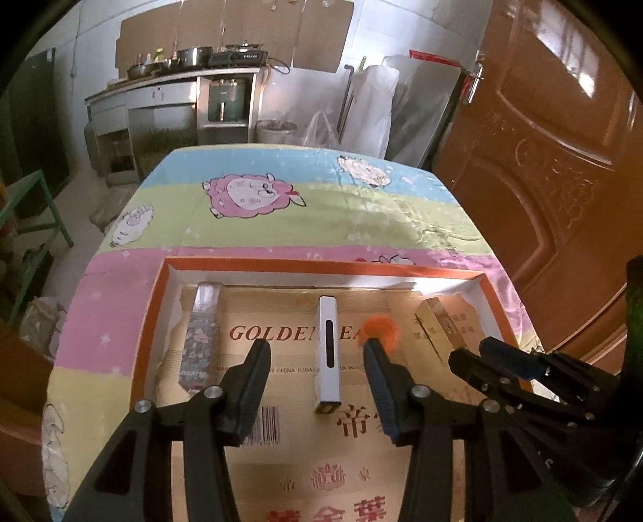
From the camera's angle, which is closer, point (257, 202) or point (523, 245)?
point (257, 202)

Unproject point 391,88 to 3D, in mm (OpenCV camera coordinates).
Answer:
(356, -938, 897)

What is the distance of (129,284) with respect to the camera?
17.3 cm

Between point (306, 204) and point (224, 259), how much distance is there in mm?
146

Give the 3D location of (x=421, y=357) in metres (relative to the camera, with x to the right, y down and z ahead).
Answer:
(0.082, 0.062, 0.179)

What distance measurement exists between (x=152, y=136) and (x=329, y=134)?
1.257 meters

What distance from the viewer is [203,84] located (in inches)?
37.11

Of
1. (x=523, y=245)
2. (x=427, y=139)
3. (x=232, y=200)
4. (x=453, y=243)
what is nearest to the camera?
(x=232, y=200)

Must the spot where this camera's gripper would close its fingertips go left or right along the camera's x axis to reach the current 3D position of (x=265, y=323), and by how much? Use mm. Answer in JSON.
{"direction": "left", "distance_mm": 39}

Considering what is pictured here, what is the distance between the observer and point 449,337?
174mm

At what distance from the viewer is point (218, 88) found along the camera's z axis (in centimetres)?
103.9

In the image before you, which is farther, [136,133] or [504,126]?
[136,133]

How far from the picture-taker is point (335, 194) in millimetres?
309

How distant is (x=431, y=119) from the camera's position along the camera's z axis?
953 millimetres

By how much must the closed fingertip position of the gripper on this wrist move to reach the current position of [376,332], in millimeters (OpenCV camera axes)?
(43, 4, 47)

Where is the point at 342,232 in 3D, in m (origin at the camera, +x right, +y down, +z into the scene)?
(0.026, -0.052, 0.262)

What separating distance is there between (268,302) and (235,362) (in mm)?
54

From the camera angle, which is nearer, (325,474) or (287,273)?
(325,474)

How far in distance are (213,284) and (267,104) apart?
183.4 centimetres

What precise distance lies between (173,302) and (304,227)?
152 millimetres

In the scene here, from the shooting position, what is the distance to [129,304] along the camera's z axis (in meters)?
0.162

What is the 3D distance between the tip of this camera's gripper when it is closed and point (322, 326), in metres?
0.026

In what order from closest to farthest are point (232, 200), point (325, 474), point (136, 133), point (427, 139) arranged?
point (325, 474) → point (232, 200) → point (427, 139) → point (136, 133)

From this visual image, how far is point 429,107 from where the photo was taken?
0.963 meters

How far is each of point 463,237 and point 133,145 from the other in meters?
1.842

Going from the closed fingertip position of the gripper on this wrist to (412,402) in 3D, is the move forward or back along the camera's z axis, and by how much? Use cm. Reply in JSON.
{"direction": "back", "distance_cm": 5.7}

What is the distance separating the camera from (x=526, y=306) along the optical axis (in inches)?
17.83
